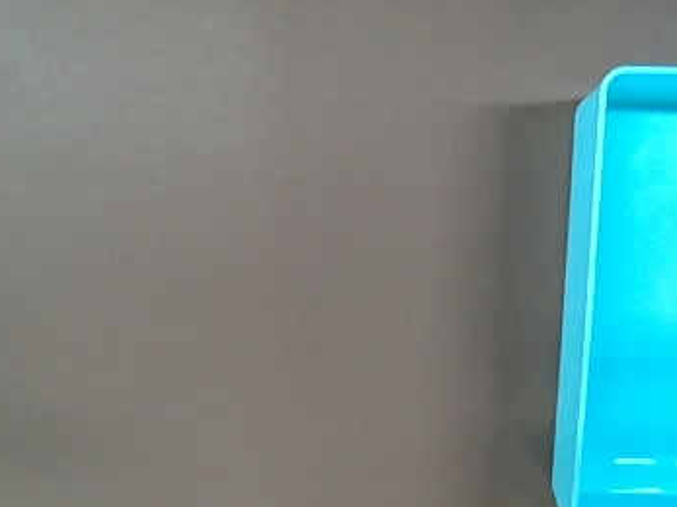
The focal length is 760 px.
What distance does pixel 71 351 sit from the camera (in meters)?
0.582

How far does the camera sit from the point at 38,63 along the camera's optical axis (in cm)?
55.8

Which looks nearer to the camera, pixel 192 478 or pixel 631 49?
pixel 631 49

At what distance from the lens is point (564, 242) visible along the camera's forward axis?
54.6cm

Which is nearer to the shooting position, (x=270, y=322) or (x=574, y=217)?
(x=574, y=217)

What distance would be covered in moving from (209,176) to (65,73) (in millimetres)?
123

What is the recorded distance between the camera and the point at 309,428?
576mm

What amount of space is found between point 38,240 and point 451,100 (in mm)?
319

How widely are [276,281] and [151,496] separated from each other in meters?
0.200

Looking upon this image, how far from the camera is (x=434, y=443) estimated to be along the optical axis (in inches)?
22.47

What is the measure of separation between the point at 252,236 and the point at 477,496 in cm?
26.4

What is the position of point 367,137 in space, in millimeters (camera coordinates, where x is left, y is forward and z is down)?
(-22, 548, -82)

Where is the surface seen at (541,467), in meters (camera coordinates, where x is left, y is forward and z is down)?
(-0.158, 0.566, 0.166)

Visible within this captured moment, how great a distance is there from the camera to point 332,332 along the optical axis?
566mm

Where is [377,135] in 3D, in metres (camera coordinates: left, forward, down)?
(-0.029, 0.547, -0.083)

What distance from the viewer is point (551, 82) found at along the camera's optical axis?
0.534m

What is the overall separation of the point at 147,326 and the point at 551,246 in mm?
306

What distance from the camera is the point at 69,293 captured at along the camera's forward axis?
57.7cm

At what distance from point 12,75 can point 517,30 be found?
1.175ft

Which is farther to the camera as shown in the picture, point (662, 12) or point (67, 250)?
point (67, 250)

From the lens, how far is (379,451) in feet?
1.884
